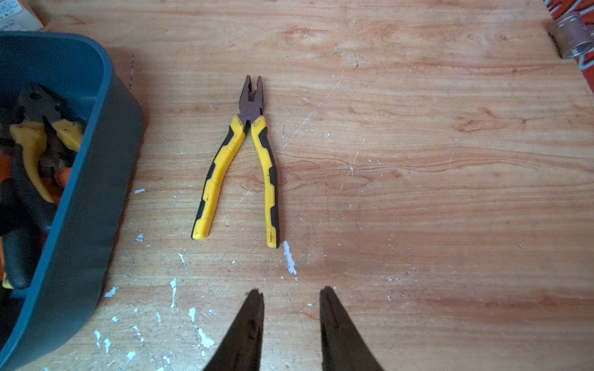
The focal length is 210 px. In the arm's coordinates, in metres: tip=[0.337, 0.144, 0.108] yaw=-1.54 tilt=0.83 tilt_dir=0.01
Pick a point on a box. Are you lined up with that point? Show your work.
Box: at (96, 193)
Where the gripper would land if lowered straight down: (289, 283)
Gap right in the picture ≈ -0.150 m
Gap up in the picture ≈ 0.063 m
Picture right, in the arm's axes = (cos(yaw), sin(yaw)) = (cos(-1.54), sin(-1.54)) = (0.031, -1.000)
Picture up, in the arm's axes = (-sin(yaw), cos(yaw)) = (1.000, 0.031)
Move = gap right · picture right + gap up · picture up = -0.150 · (0.031, -1.000) + 0.063 · (1.000, 0.031) = (0.058, 0.152) m
New position = tip + move = (0.337, 0.144) + (0.058, 0.152) = (0.395, 0.296) m
Distance to move = √(0.058² + 0.152²) = 0.163 m
Lined up (within 0.02 m)? 0.163 ≥ 0.02, so no
